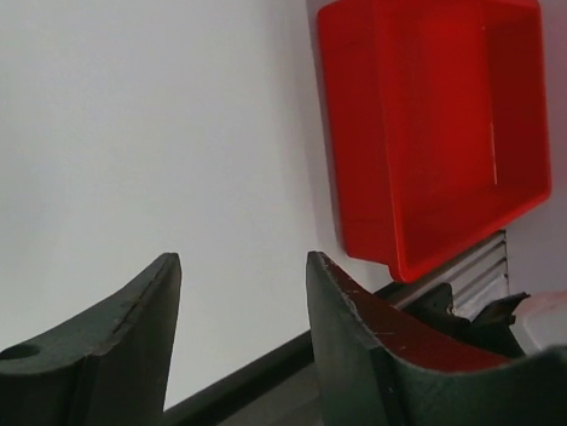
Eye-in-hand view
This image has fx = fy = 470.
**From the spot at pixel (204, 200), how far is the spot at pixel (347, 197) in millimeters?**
About 172 mm.

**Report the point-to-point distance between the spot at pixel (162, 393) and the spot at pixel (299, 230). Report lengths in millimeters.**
My estimate is 354 mm.

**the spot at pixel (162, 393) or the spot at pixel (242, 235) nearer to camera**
The spot at pixel (162, 393), I think.

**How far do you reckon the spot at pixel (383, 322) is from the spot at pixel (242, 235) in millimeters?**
It comes to 328 mm.

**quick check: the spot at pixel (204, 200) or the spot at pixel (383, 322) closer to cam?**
The spot at pixel (383, 322) is nearer.

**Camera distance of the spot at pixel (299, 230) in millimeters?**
468 mm or so.

